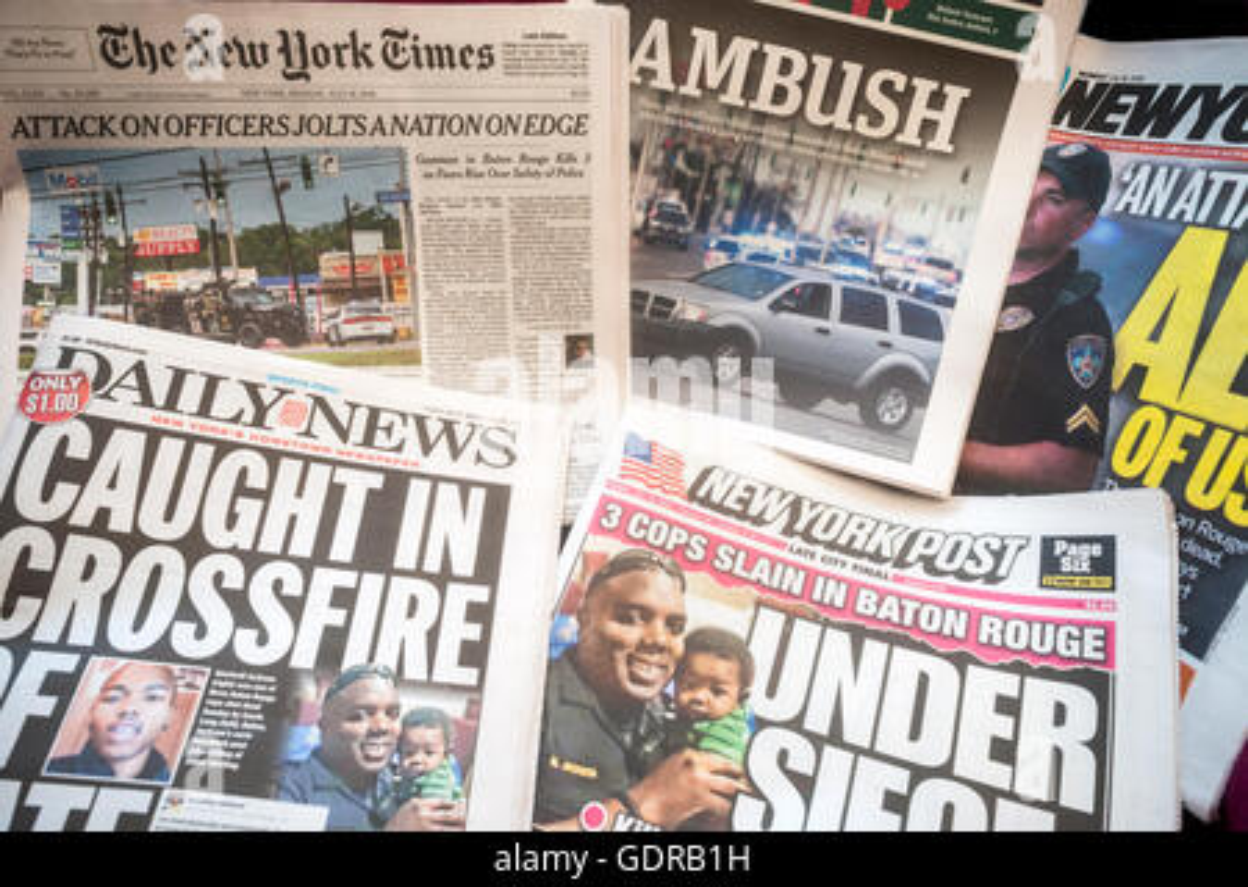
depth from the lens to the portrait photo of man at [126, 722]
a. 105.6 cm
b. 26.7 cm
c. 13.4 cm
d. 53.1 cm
d
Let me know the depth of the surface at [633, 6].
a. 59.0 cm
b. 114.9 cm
a
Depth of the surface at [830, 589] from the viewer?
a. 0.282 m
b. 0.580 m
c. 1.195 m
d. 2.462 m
b
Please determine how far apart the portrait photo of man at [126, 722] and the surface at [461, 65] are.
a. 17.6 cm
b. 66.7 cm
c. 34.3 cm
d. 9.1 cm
c
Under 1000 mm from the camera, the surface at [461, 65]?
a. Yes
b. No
a
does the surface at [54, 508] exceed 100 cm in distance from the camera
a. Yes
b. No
b
